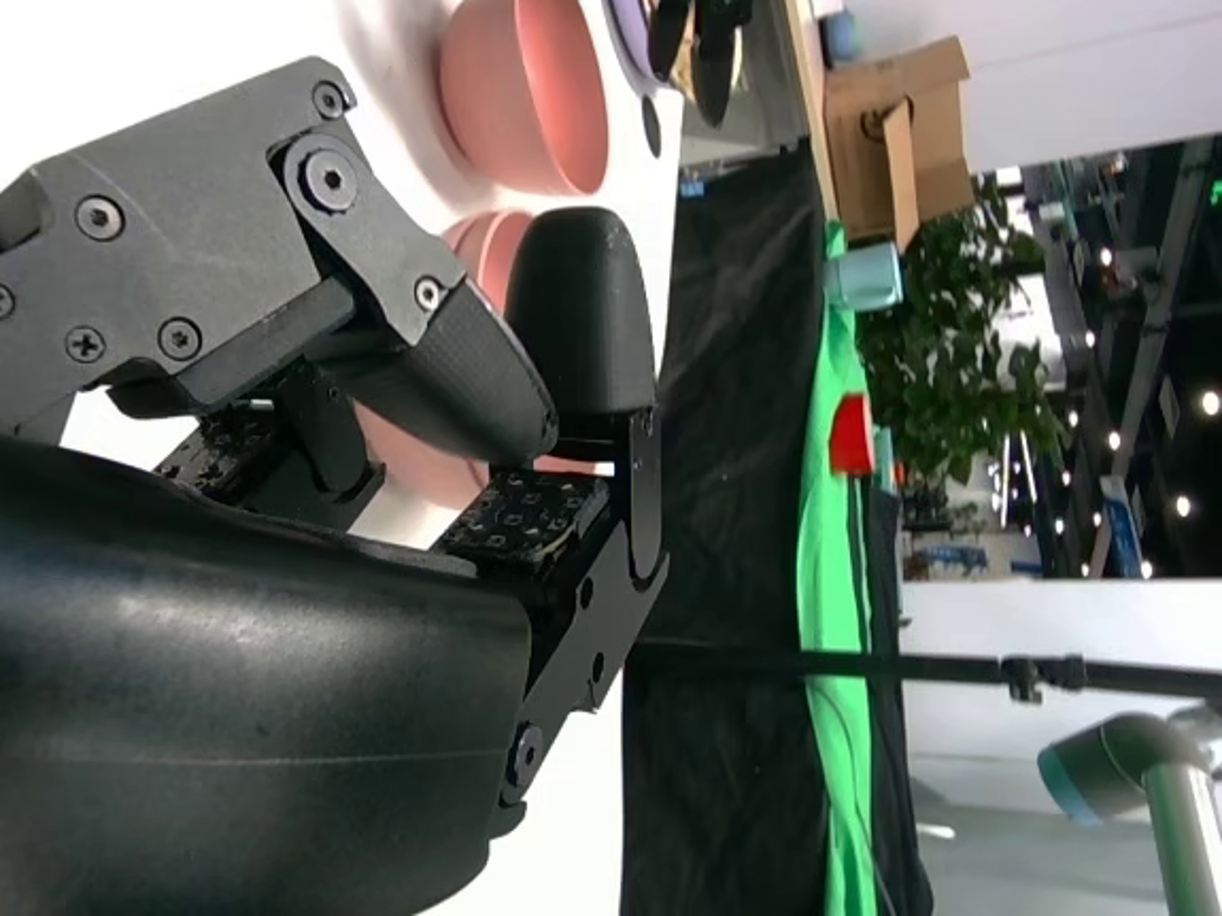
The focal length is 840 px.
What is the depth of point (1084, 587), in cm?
162.5
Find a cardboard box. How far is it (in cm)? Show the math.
Position in the image: (893, 109)
Edges: (894, 58), (909, 242)
Size in the image = √((909 − 894)² + (242 − 58)²) = 185 px
True size ≈ 38.5 cm
Depth = focal length × true size / size in the image = 840 × 38.5 / 185 = 174.8 cm
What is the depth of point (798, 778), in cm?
79.6
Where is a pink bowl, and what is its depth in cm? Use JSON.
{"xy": [521, 81], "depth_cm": 35.8}
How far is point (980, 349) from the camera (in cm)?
324.0
